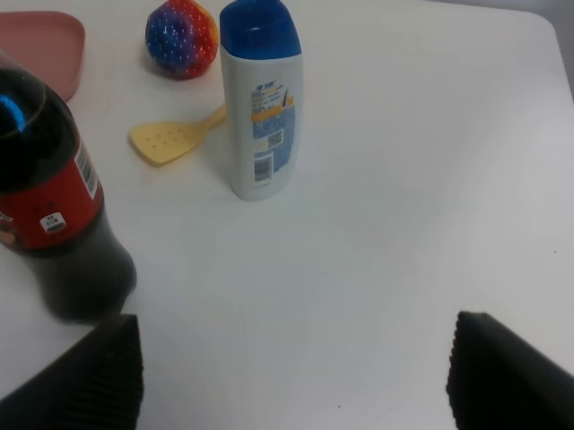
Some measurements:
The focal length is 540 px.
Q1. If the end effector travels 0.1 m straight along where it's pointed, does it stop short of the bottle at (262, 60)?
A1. yes

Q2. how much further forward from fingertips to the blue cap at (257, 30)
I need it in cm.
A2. 24.8 cm

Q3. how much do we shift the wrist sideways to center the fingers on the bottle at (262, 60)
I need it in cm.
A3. left: 1.1 cm

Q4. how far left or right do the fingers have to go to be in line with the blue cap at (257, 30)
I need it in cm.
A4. left: 1.4 cm

